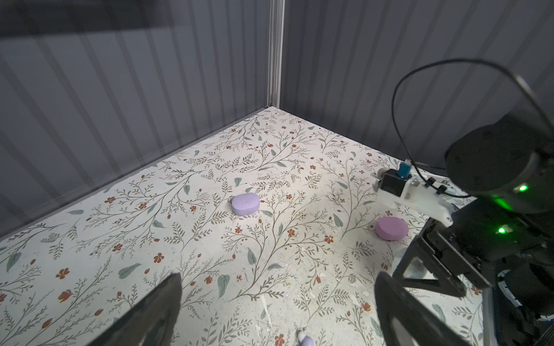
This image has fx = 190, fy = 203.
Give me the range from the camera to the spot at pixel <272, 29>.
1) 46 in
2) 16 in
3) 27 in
3)
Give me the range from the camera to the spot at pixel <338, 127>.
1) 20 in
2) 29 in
2)
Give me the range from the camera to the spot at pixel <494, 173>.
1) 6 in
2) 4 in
1)
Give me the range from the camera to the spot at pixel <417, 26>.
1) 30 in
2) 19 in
2)
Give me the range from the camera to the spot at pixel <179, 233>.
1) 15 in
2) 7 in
1)
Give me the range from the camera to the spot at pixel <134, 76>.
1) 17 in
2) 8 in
1)
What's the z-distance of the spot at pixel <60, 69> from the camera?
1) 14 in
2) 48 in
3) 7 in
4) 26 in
1)
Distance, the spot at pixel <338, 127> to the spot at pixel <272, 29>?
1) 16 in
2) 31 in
1)
